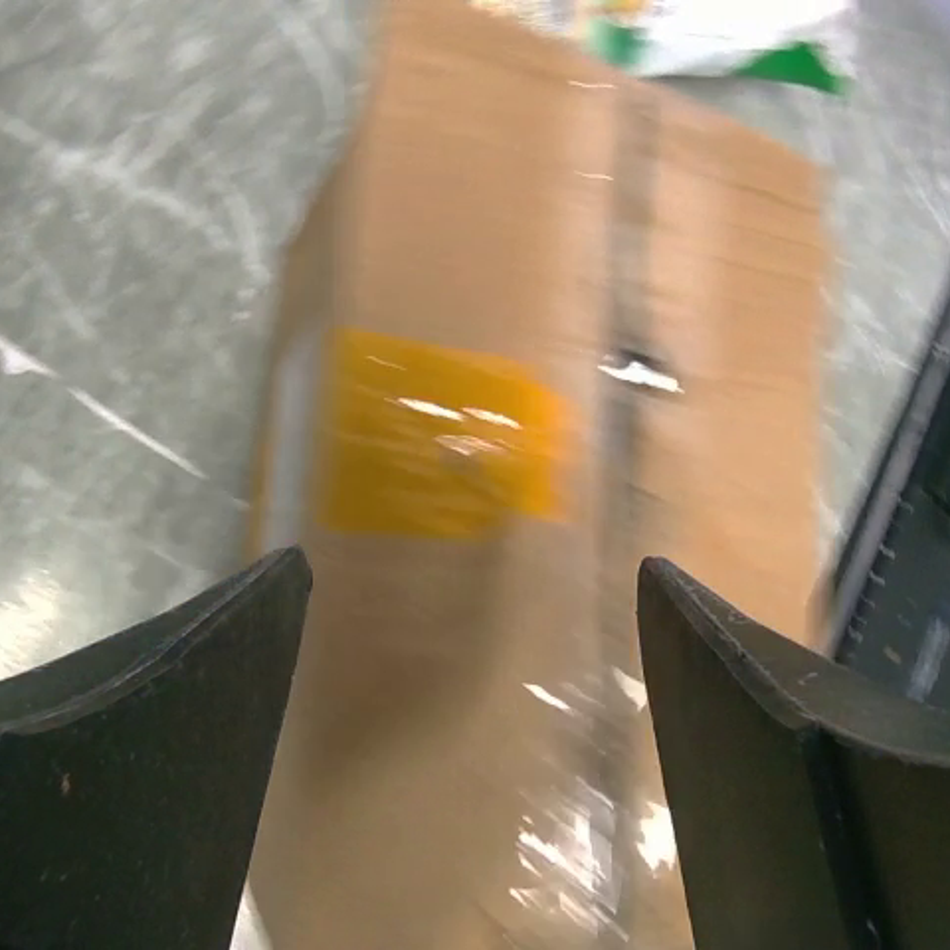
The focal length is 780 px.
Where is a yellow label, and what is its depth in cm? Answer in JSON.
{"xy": [444, 436], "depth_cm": 19.0}
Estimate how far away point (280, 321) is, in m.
0.353
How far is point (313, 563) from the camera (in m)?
0.174
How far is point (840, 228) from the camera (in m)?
0.522
